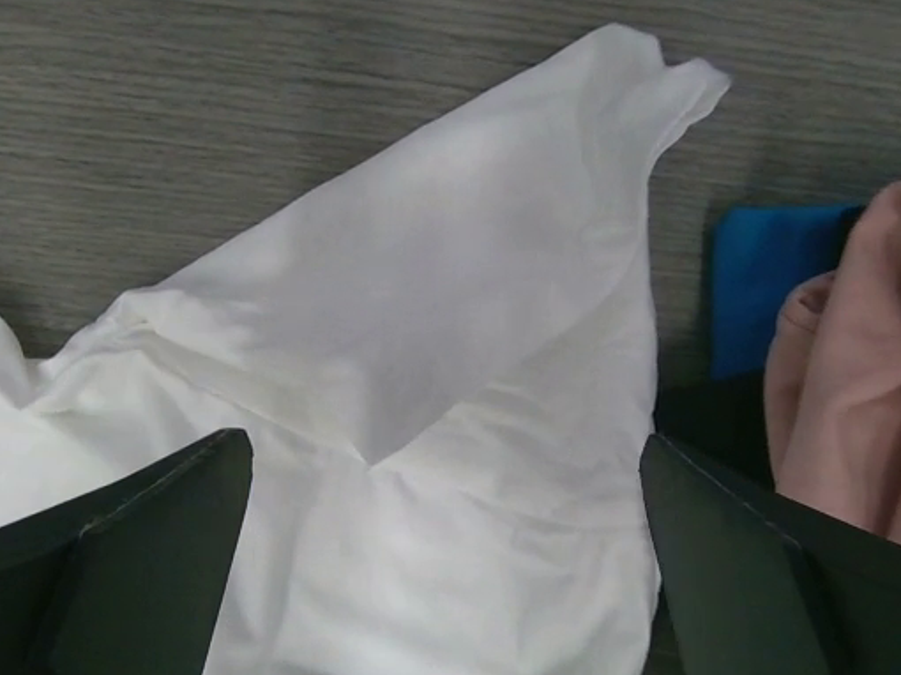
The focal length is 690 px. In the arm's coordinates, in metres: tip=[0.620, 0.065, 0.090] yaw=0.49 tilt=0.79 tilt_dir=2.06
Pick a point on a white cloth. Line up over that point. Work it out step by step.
White cloth: at (426, 343)
Going straight down, the gripper lands at: (443, 418)
Gap right in the picture ~ -0.005 m
Gap up in the picture ~ 0.021 m
Picture right, in the arm's axes = (cos(yaw), sin(yaw)) = (cos(0.49), sin(0.49)) = (0.882, 0.471)
Picture up, in the arm's axes = (-sin(yaw), cos(yaw)) = (-0.471, 0.882)
Move = gap right * picture right + gap up * picture up = -0.005 * (0.882, 0.471) + 0.021 * (-0.471, 0.882) = (-0.014, 0.016) m
Goal = tip + move = (0.620, 0.065) + (-0.014, 0.016) = (0.606, 0.081) m
Length of the move = sqrt((-0.014)**2 + 0.016**2) = 0.021 m
Lined up before the move (within 0.02 m)? 0.021 >= 0.02, so no
